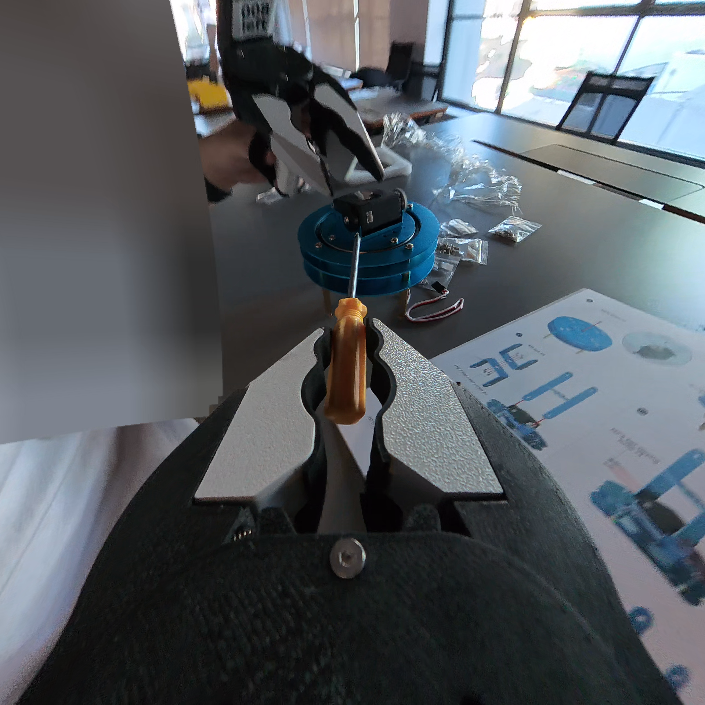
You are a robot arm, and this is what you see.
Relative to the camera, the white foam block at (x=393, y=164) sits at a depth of 521 millimetres.
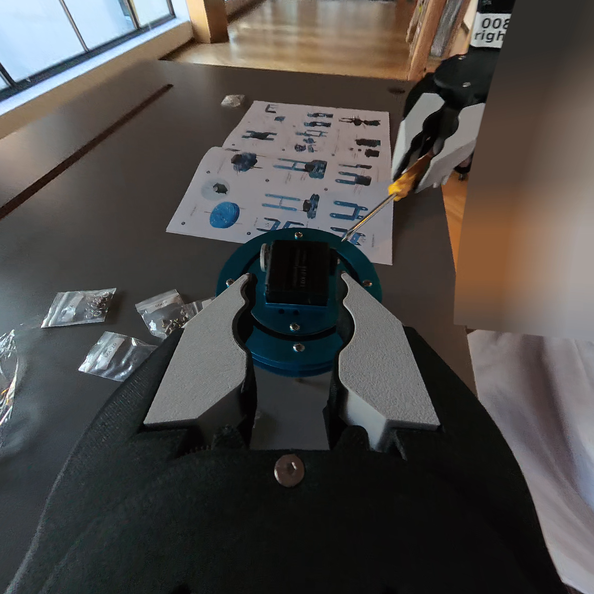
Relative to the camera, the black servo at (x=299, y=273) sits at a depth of 160 millimetres.
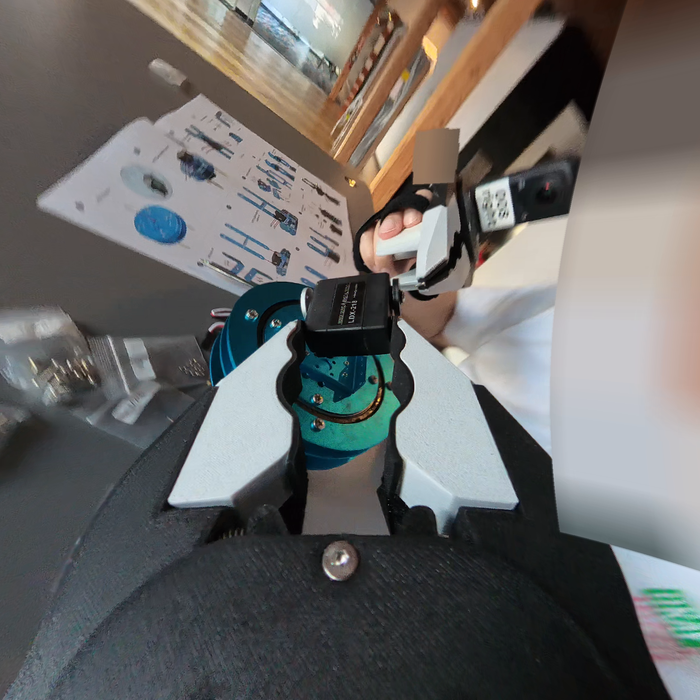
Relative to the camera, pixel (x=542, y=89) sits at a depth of 3950 millimetres.
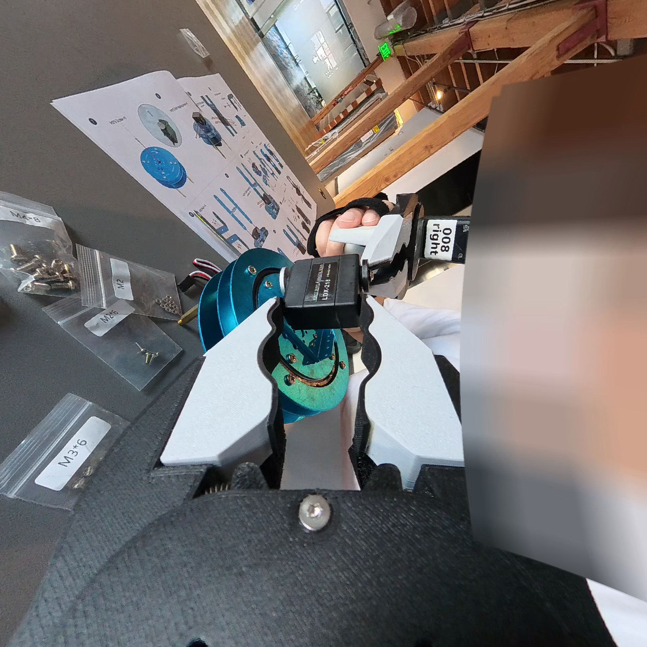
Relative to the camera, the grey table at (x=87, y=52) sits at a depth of 240 millimetres.
